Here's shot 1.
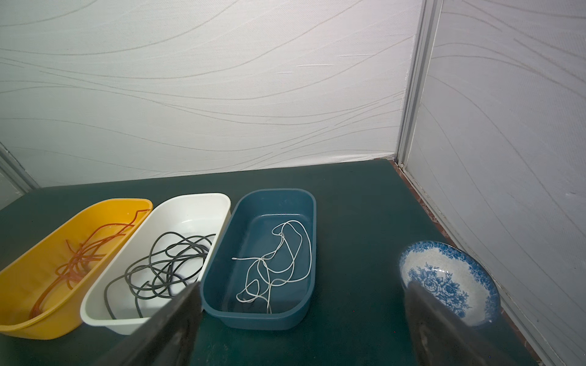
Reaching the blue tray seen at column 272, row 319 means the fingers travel 1.4 inches to the left, 6.8 inches down and 3.5 inches forward.
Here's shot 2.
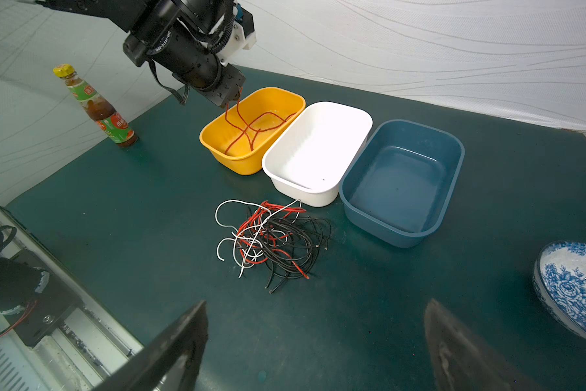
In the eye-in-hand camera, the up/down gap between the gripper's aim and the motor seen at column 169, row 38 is 4.7 inches up.
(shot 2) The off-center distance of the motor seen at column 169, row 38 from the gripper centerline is 6.9 inches to the left.
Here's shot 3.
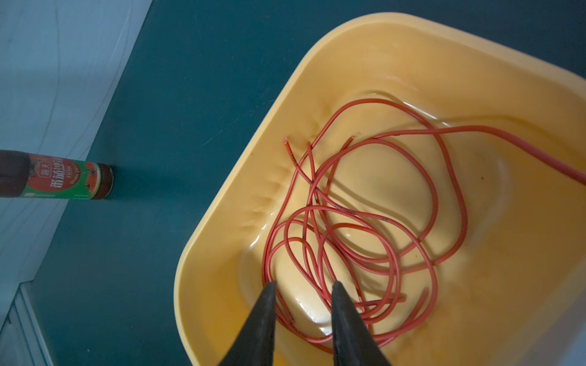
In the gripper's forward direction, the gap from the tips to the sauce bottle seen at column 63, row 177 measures 7.1 inches.
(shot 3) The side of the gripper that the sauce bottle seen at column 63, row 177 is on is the left.
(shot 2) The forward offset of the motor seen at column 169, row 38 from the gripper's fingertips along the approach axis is 9.9 inches.
